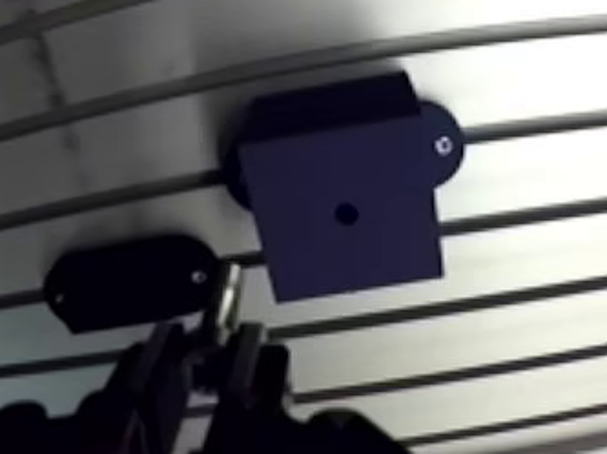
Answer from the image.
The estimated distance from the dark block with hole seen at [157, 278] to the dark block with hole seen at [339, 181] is 13 cm.
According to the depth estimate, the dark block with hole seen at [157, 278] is 36 cm from the camera.
